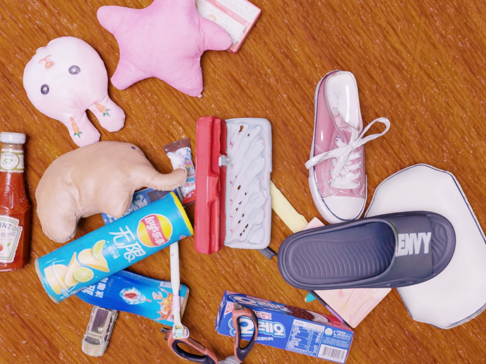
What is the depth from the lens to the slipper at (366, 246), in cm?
66.0
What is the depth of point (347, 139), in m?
0.647
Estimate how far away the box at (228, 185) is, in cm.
68.0
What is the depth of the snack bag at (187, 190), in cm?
71.4
